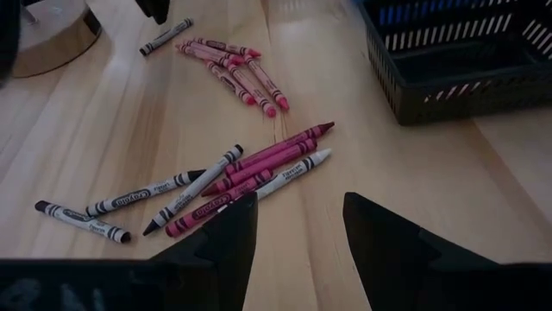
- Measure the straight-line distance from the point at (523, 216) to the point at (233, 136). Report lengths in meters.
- Straight line: 0.202 m.
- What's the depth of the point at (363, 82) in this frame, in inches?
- 9.7 in.
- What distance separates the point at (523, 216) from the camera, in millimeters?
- It's roughly 162 mm from the lens.
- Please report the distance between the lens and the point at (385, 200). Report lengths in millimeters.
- 180 mm.
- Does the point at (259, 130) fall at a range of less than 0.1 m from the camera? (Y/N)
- N
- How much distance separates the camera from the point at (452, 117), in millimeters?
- It's roughly 204 mm from the lens.
